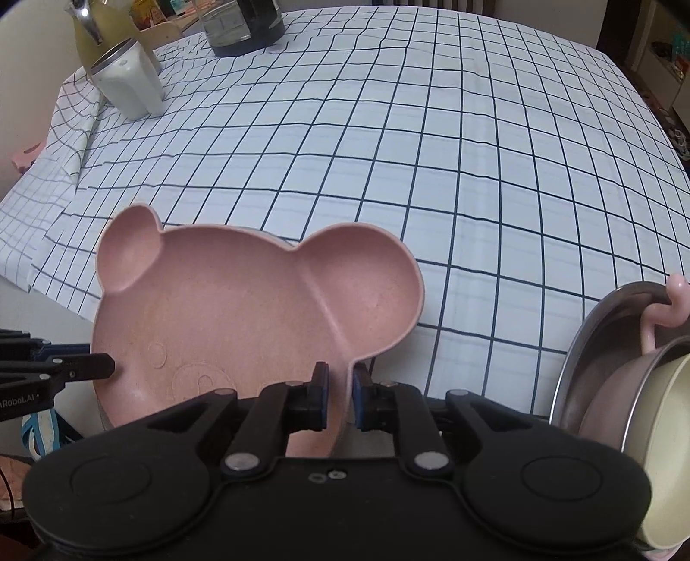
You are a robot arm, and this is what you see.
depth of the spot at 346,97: 0.31 m.
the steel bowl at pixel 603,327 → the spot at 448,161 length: 0.19 m.
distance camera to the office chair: Not in view.
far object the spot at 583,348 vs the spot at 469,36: The spot at 469,36.
